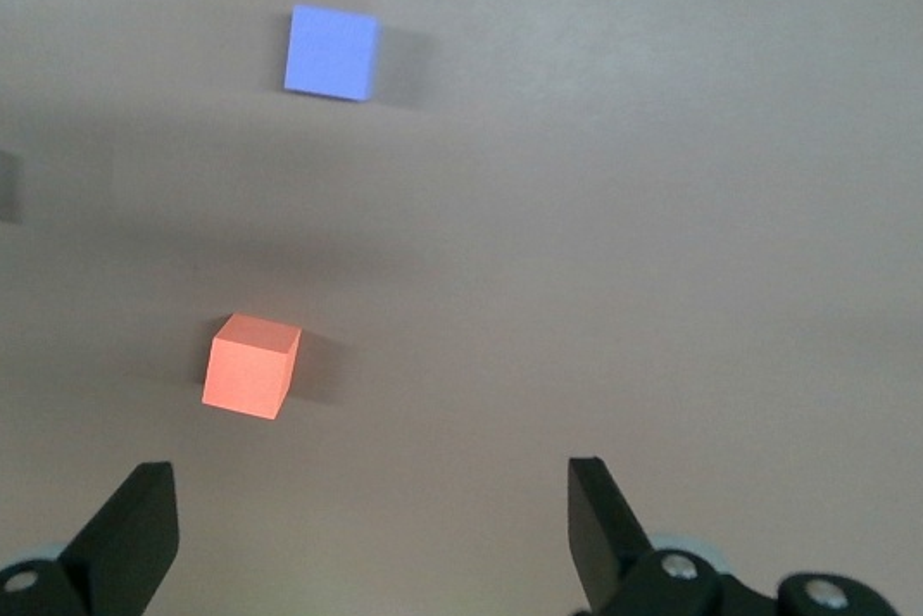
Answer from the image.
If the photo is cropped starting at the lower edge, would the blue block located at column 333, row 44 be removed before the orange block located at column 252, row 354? no
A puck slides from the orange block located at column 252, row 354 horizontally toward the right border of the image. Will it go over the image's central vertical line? yes
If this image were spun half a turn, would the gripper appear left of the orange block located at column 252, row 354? yes
